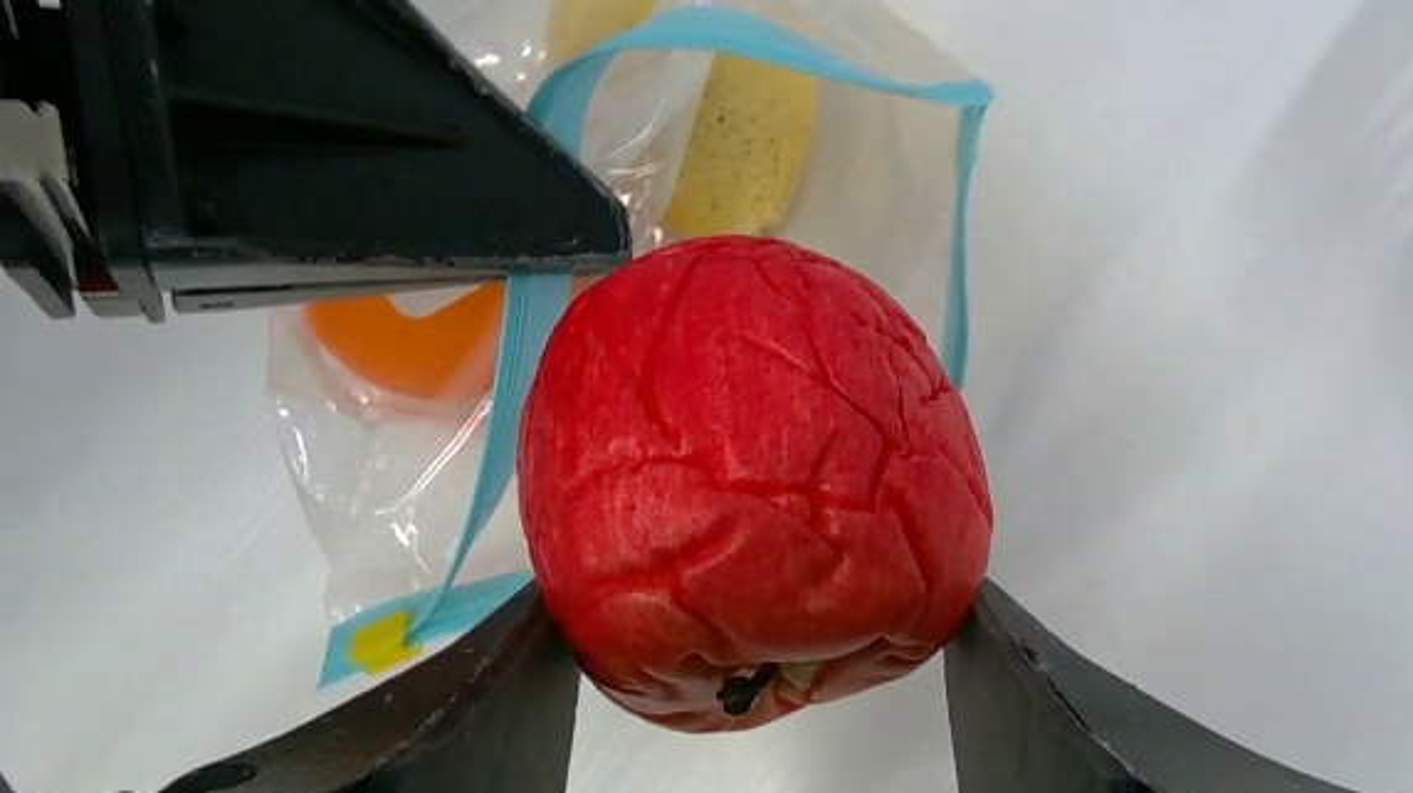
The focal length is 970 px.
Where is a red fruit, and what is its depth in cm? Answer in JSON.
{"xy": [759, 515], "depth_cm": 10.5}
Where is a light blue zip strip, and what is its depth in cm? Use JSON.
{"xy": [557, 95], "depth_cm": 18.5}
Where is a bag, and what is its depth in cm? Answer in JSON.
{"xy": [759, 102], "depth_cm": 26.7}
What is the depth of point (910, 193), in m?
0.294
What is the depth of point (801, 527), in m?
0.106
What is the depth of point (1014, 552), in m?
0.253
